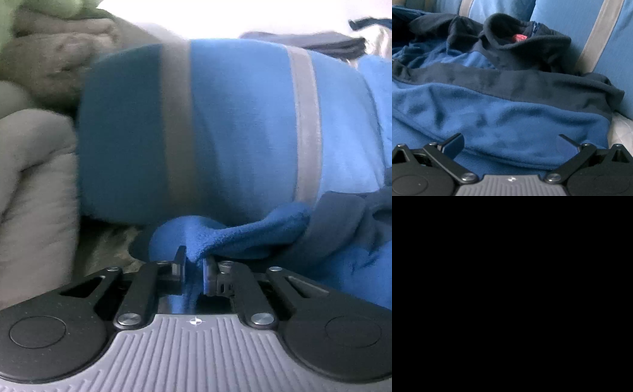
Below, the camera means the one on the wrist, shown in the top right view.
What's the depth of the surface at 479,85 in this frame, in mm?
237 mm
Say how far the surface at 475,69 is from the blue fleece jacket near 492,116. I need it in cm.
10.2 cm
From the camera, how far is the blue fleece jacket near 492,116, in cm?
20.5 cm
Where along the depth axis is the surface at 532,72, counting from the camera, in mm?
282 mm
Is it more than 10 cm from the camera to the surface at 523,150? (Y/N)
Y
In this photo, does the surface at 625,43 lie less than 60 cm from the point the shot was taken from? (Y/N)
Y
